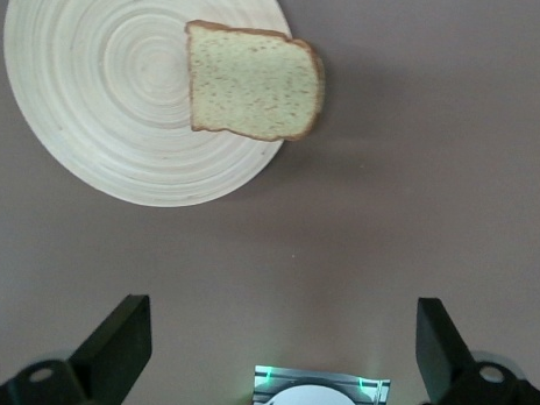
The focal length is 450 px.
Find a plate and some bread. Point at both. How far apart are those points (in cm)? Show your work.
Plate: at (102, 2), depth ≈ 46.0 cm
Bread: at (255, 78), depth ≈ 44.5 cm
Gap in the image plane ≈ 17.8 cm
Depth gap = 46.0 − 44.5 = 1.5 cm
Total distance = √(gap in the image plane² + depth gap²) = √(17.8² + 1.5²) = 17.9 cm
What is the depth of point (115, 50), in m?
0.484
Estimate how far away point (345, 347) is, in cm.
62.5
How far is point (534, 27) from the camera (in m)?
0.465
